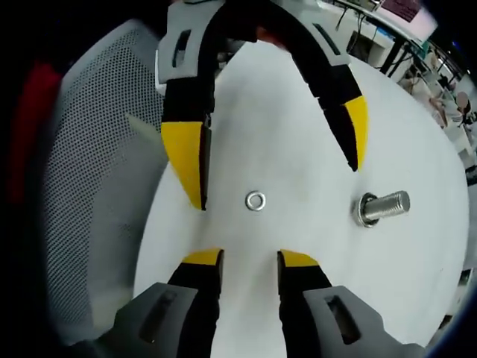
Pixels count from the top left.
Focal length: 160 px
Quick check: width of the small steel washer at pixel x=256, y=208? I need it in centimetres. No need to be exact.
2
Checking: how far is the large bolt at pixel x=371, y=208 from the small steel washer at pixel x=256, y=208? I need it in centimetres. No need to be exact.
11
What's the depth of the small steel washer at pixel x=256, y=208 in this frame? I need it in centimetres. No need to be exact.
14
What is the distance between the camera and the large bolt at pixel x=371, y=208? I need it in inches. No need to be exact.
4
